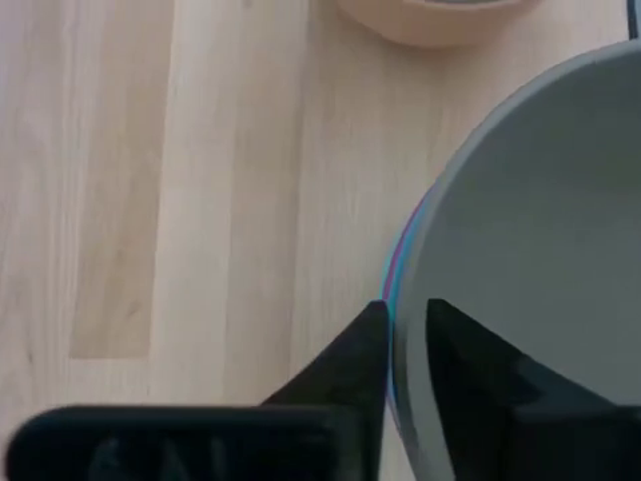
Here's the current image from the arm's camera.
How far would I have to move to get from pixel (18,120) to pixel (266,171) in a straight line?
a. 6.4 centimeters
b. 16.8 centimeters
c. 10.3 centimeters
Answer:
b.
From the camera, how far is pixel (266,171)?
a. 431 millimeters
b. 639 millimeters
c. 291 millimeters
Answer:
c.
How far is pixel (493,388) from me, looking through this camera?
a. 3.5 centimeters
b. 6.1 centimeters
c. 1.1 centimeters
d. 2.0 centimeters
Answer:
b.
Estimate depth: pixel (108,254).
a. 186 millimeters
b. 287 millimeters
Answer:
b.
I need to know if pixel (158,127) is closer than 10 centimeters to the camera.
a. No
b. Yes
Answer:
a.
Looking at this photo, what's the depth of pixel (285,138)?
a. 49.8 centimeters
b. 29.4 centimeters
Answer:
b.
